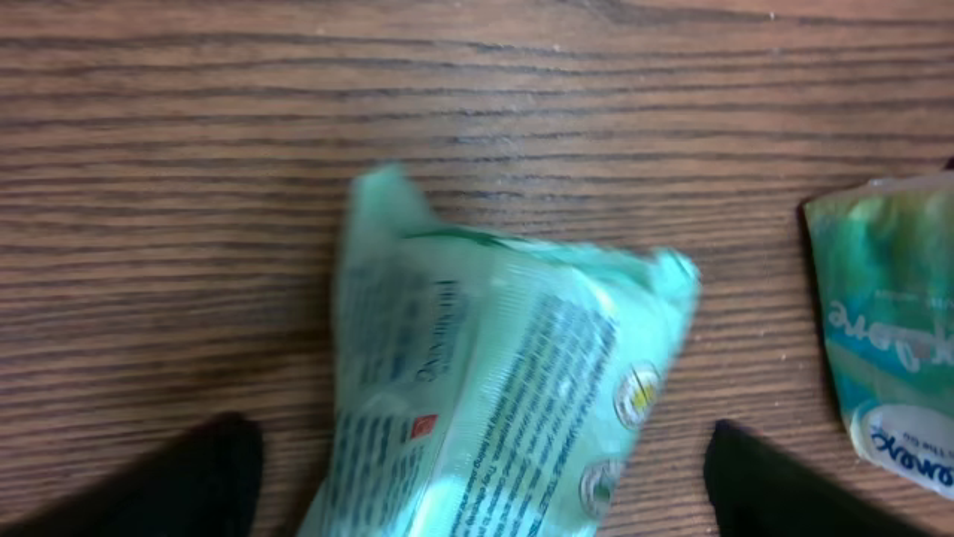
Gripper-to-packet at (509, 334) alignment offset, please. Answer in a sentence. Answer: Relative to where the gripper currently aims, the packet at (509, 334) lies 0.7 cm to the right and 1.9 cm up.
